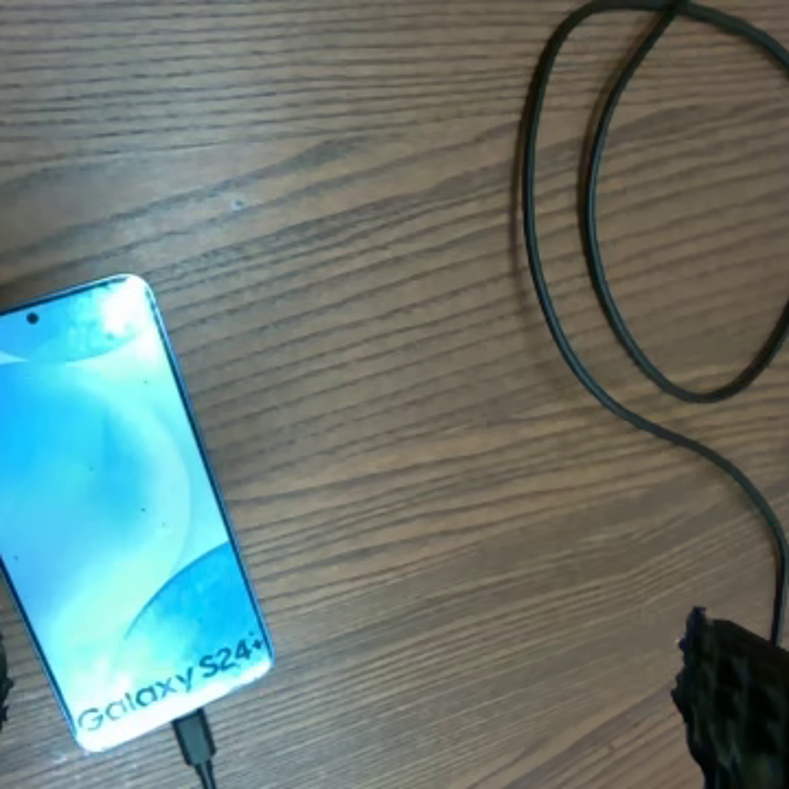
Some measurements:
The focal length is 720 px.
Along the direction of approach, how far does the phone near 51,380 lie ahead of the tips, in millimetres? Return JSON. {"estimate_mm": 135}
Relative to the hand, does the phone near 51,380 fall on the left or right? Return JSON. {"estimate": "left"}
